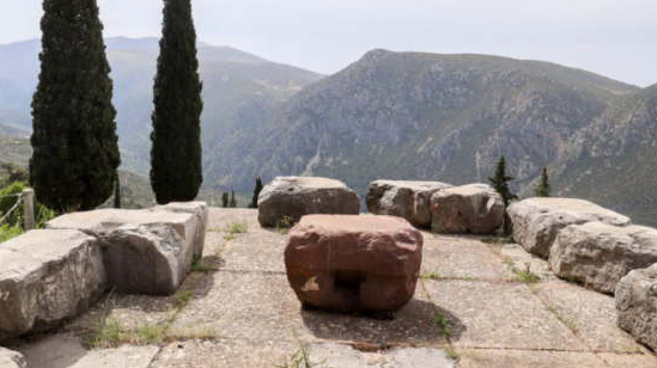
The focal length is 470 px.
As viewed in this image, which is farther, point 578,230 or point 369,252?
point 578,230

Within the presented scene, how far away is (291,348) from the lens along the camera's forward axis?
15.8 feet

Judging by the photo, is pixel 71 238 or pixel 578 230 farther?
pixel 578 230

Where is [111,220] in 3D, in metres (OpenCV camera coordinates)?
(-2.93, 0.48, 6.45)

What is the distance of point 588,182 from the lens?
69606 mm

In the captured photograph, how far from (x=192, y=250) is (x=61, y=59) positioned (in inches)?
309

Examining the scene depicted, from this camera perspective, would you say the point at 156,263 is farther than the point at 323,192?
No

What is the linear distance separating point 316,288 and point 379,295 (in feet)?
2.48

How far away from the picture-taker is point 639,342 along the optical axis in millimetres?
5156

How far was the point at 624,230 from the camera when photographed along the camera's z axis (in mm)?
6897

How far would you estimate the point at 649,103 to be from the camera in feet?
238

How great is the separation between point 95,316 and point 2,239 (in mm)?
3481

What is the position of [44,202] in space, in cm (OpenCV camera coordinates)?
(-720, 45, 1210)

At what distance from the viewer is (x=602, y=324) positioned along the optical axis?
560 centimetres

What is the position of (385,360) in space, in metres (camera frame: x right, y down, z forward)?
(0.54, 1.64, 4.55)

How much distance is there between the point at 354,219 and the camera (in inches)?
245

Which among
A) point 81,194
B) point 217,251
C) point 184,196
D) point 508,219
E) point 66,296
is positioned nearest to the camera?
point 66,296

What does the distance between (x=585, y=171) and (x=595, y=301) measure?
2976 inches

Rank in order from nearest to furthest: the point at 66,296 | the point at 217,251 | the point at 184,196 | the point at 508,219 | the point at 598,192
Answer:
the point at 66,296 → the point at 217,251 → the point at 508,219 → the point at 184,196 → the point at 598,192

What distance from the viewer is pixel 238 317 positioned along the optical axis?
217 inches

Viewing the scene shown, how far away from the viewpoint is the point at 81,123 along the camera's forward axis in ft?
39.1

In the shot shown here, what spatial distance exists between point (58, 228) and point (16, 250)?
3.48 ft

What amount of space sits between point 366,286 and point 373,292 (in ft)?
0.34
